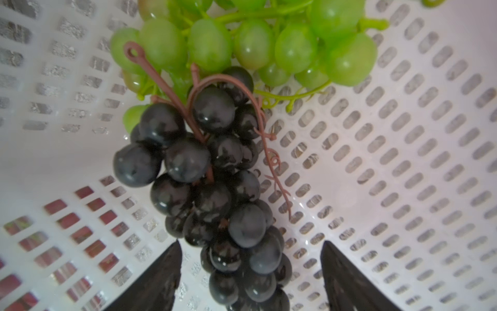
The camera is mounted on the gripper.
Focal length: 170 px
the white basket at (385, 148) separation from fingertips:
94 millimeters
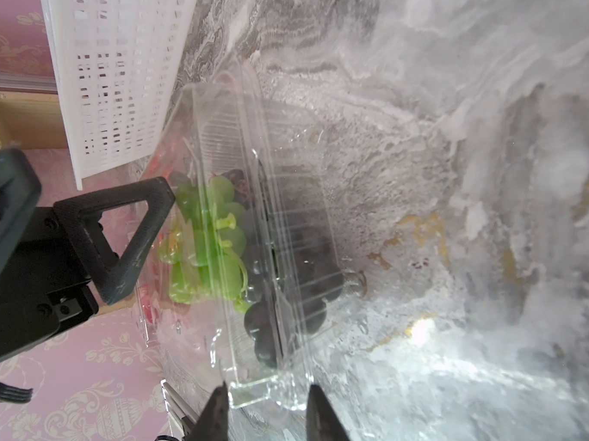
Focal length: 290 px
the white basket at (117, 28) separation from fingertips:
247 millimeters
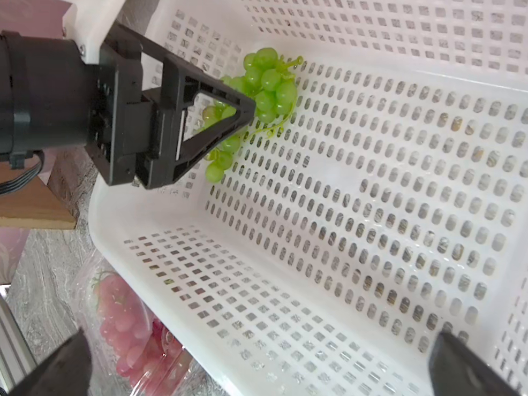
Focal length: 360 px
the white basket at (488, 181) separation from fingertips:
221 millimeters
